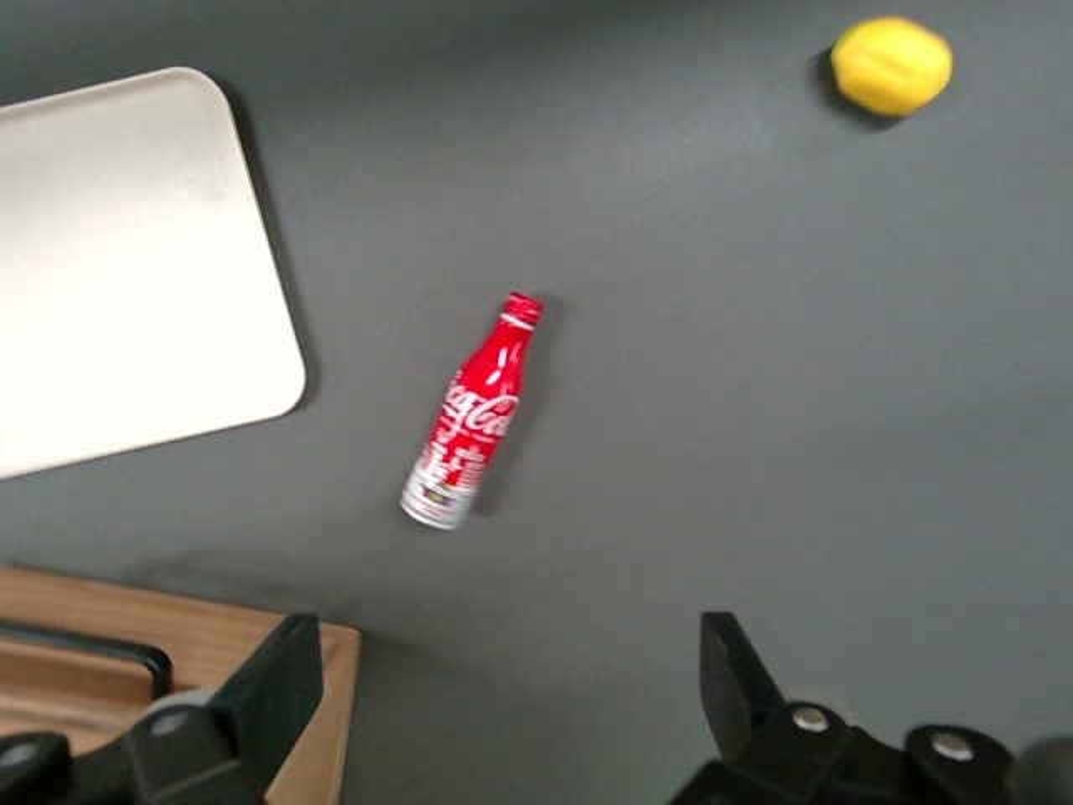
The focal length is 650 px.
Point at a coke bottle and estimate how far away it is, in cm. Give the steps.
Location: (478, 406)
Endpoints: (426, 522), (528, 297)
Apparent size = sqrt((528 - 426)**2 + (522 - 297)**2) = 247 px
Physical size ~ 18.4 cm
Depth = focal length * physical size / apparent size = 650 * 18.4 / 247 = 48.4 cm
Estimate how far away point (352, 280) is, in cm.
50.7
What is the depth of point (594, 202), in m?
0.497
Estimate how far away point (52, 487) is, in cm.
53.4
